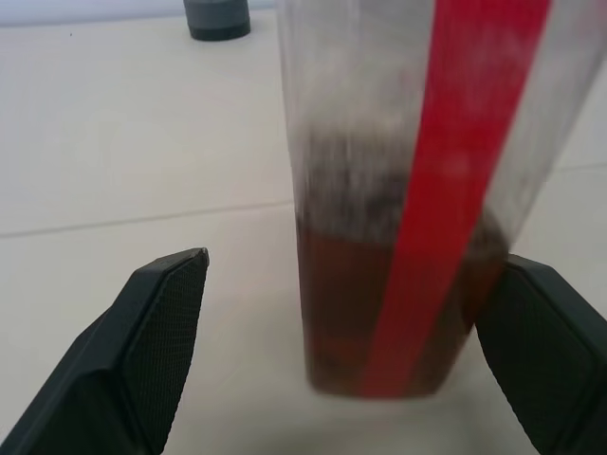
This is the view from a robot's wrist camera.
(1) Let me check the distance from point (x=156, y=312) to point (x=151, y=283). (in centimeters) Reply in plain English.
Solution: Estimated: 0.7 centimetres.
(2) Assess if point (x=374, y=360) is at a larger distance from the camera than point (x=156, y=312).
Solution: yes
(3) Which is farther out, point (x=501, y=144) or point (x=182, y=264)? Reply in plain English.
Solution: Farther: point (x=182, y=264)
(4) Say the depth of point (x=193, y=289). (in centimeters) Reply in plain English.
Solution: 8.6 centimetres.
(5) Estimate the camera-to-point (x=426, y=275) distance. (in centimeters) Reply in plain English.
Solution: 7.3 centimetres, roughly.
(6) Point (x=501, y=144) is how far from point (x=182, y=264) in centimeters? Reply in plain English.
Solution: Close to 6.7 centimetres.
